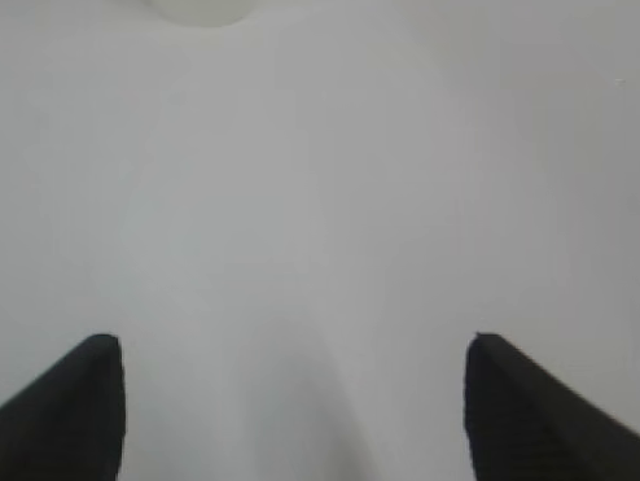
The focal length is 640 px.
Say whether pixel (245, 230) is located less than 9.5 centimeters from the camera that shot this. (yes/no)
no
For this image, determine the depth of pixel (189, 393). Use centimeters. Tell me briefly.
Pixel (189, 393) is at a depth of 18.3 centimeters.
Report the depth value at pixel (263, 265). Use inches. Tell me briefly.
The range from the camera to pixel (263, 265) is 8.3 inches.
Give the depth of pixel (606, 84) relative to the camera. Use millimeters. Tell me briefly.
In this image, the depth of pixel (606, 84) is roughly 281 millimeters.
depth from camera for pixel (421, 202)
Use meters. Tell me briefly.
Pixel (421, 202) appears at a camera distance of 0.233 meters.
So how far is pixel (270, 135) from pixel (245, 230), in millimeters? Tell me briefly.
Pixel (245, 230) lies at a distance from pixel (270, 135) of about 49 millimeters.
